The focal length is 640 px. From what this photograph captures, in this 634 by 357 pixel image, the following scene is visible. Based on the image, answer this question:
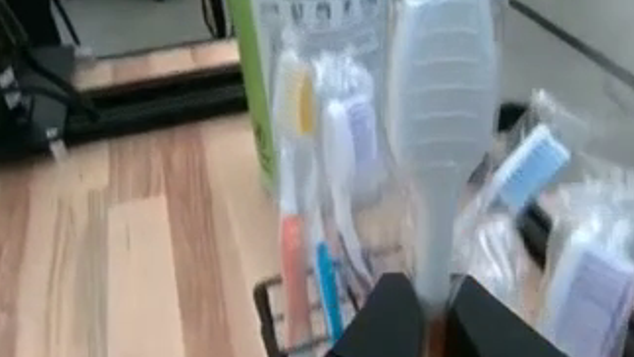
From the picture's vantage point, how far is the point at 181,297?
1.360 ft

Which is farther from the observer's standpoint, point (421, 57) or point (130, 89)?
point (130, 89)

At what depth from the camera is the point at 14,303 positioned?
0.425 meters

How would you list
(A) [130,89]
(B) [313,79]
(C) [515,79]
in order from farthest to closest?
(C) [515,79]
(A) [130,89]
(B) [313,79]

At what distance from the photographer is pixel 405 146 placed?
89 mm

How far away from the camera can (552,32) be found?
8.936 feet

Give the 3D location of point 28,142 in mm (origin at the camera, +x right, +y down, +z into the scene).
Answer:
(-242, -30, 556)

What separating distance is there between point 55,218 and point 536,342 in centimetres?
47.5

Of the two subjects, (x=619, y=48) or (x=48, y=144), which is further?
(x=619, y=48)

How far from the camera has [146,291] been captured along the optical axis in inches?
16.58

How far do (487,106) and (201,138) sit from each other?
1.655 ft

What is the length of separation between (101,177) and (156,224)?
0.295ft

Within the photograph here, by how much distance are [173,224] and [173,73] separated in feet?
0.720

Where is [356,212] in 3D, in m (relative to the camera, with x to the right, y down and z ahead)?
(0.014, 0.012, 0.223)

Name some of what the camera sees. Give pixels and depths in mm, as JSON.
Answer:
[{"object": "wrapped toothbrush", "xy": [440, 73], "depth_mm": 86}]

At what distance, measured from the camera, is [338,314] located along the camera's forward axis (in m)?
0.262

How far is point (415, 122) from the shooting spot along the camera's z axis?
0.289 ft

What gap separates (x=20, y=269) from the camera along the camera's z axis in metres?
0.452
